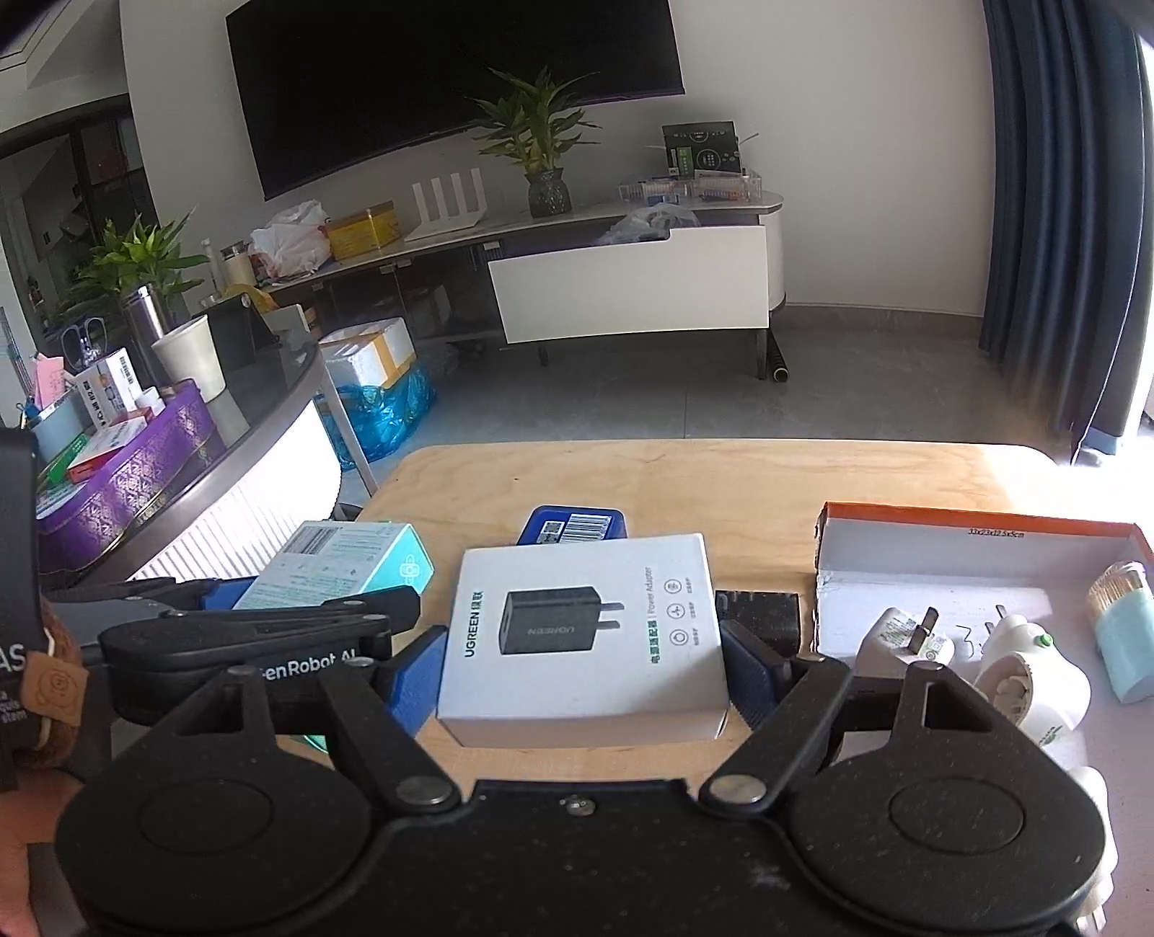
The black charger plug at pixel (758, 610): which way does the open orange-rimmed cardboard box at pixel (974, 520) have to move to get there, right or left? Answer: Left.
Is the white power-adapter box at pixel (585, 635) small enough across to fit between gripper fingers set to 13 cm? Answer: Yes.
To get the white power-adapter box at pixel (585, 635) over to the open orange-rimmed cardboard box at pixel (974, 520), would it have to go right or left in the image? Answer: Right.
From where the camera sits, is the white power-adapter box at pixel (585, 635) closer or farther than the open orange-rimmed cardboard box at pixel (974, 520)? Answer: Closer.
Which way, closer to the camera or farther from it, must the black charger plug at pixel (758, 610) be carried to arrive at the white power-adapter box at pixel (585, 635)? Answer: Closer.
